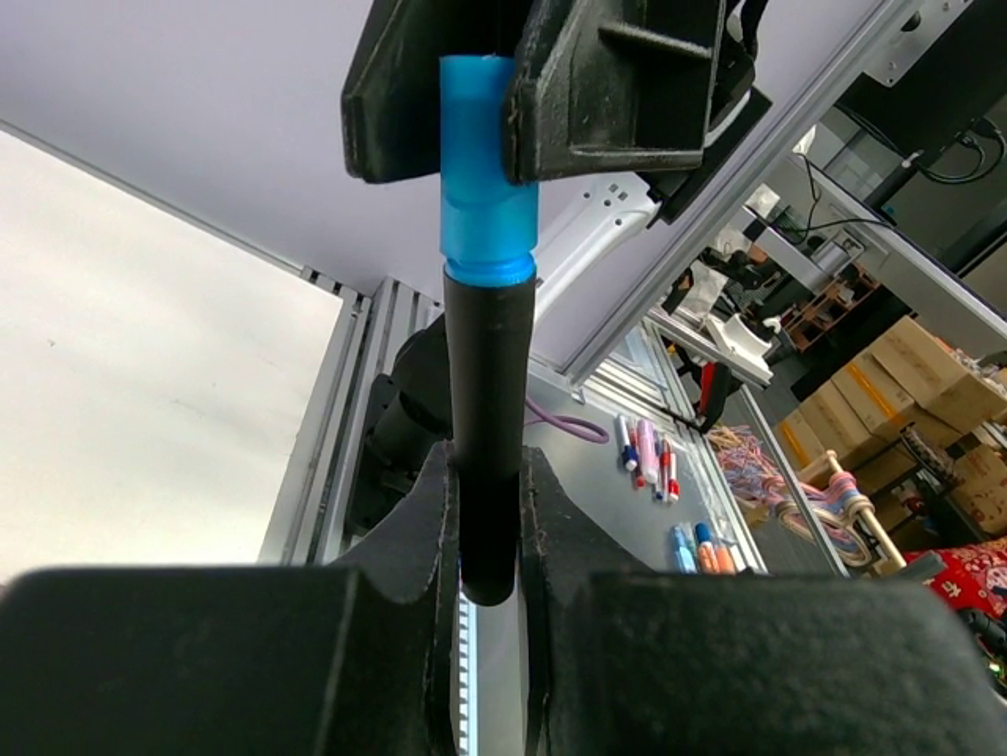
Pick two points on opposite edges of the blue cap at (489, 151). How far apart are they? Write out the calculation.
Physical size ~ 3.4 cm
Edge pixels: (489, 57), (489, 287)
Apparent size = 287 - 57 = 230 px
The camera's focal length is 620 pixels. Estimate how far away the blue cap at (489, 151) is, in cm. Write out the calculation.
Distance from the camera = focal length * physical size / apparent size = 620 * 3.4 / 230 = 9.2 cm
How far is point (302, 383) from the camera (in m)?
0.57
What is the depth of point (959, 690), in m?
0.03
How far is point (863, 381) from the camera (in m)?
3.44
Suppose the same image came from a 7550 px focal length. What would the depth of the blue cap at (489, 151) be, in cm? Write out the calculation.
Distance from the camera = focal length * physical size / apparent size = 7550 * 3.4 / 230 = 111.6 cm
